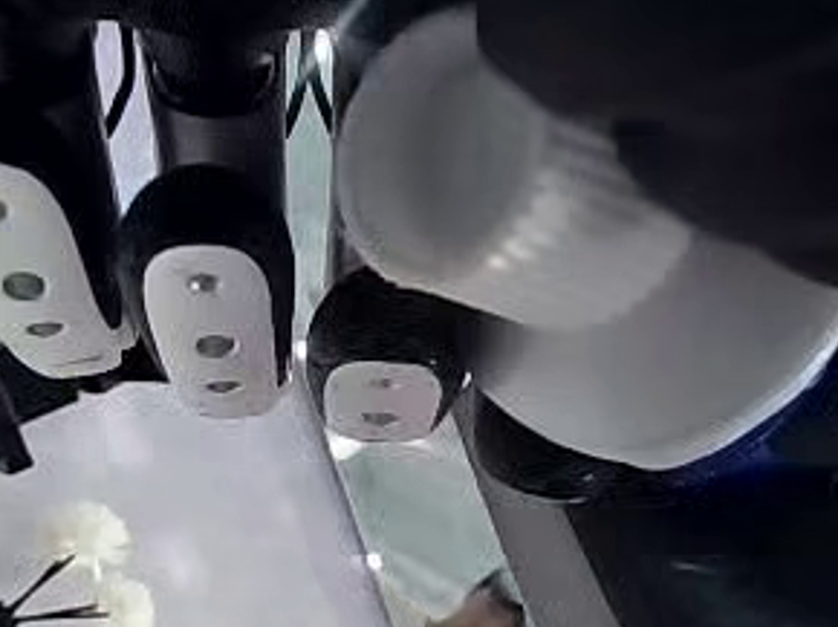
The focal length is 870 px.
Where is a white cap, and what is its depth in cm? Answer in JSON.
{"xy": [484, 200], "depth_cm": 7.4}
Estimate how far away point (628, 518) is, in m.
0.20
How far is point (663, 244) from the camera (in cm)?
7.8
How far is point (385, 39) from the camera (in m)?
0.07
